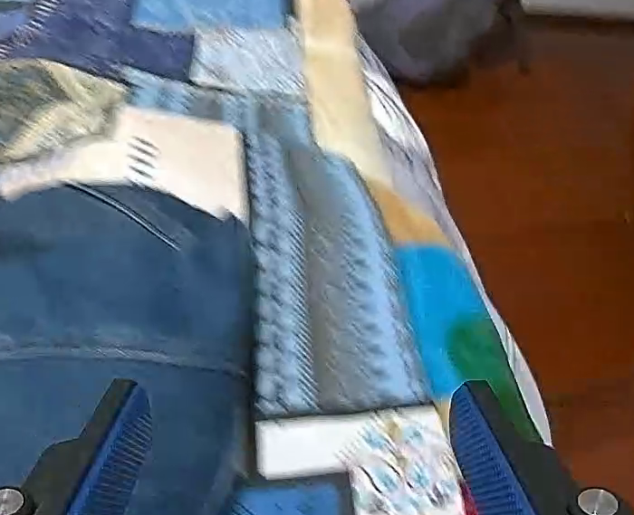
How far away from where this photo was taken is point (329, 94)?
600 millimetres

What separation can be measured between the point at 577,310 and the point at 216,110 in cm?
77.8

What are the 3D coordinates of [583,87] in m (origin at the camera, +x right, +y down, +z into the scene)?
(0.796, -0.501, 1.473)

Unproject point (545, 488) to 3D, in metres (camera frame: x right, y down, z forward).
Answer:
(0.036, 0.036, 0.078)

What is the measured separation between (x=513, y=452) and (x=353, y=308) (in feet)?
0.69

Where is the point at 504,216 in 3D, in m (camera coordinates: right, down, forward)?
(0.391, -0.085, 1.124)

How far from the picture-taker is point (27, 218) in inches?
11.32

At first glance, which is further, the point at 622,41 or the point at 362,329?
the point at 622,41

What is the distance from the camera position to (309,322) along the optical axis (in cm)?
28.7

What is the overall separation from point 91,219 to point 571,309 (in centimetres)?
91.8

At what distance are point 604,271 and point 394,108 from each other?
62.1 cm

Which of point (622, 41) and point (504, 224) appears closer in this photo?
point (504, 224)

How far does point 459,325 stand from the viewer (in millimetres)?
299

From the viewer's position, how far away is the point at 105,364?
0.748 feet

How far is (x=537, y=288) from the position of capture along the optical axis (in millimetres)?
1005

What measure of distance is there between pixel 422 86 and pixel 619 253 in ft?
2.19

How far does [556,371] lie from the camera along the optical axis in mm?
889

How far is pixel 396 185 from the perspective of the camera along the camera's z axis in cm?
60.1

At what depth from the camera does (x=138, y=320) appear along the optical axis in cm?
24.9

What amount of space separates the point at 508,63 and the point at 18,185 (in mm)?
1515

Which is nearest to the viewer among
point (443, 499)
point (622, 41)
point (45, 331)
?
point (443, 499)

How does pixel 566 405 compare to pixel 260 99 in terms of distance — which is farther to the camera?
pixel 566 405

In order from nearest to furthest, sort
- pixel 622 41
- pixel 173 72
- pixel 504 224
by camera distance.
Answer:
pixel 173 72, pixel 504 224, pixel 622 41
